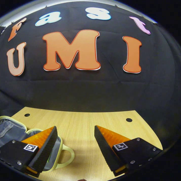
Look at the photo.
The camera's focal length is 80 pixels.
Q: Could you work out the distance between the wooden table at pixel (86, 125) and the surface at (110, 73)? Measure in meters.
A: 0.413 meters
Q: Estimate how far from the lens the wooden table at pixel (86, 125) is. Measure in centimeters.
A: 49.4 centimeters
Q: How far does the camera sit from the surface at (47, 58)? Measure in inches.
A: 17.1 inches
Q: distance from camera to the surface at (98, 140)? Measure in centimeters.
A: 12.3 centimeters
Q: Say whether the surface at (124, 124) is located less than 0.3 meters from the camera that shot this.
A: nope
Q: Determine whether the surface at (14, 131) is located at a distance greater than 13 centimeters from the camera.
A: yep
